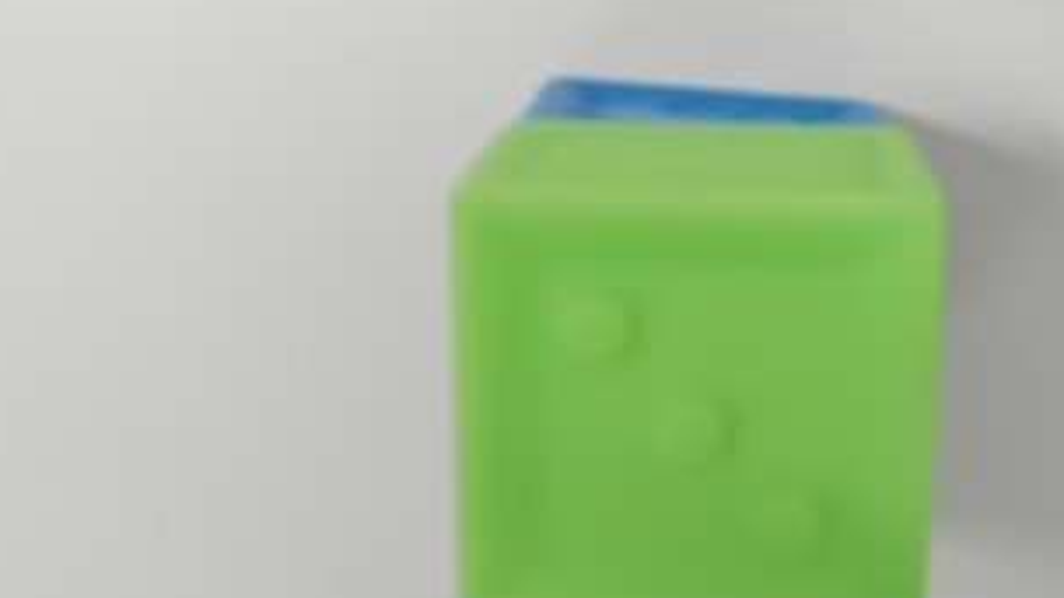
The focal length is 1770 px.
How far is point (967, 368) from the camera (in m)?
0.301
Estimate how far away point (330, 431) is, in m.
0.303
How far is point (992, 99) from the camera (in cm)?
28.8
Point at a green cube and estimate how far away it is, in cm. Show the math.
Position in the image: (694, 267)
Edge pixels: (456, 359), (936, 370)
Size in the image = sqrt((936 - 456)**2 + (370 - 359)**2) = 480 px
True size ~ 5.2 cm
Distance = focal length * true size / size in the image = 1770 * 5.2 / 480 = 19.2 cm
